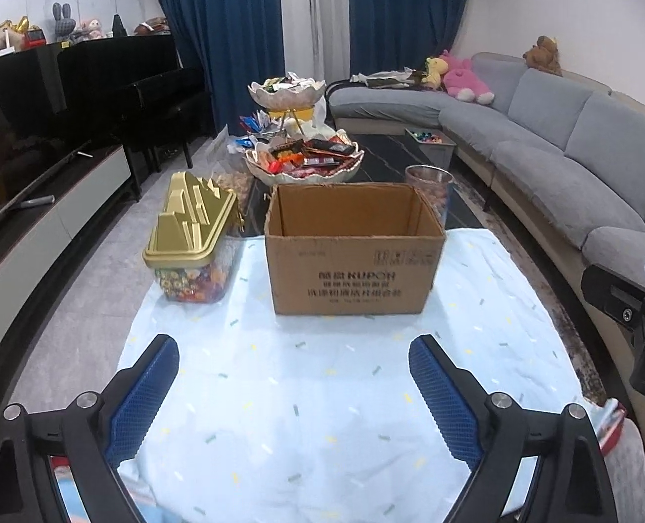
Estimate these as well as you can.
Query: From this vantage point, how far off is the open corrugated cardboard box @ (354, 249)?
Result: about 38 cm
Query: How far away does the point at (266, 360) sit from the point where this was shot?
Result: about 40 cm
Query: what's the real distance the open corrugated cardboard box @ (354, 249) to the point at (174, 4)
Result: about 298 cm
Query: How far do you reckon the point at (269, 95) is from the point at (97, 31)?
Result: about 190 cm
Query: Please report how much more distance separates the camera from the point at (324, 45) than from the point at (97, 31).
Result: about 103 cm
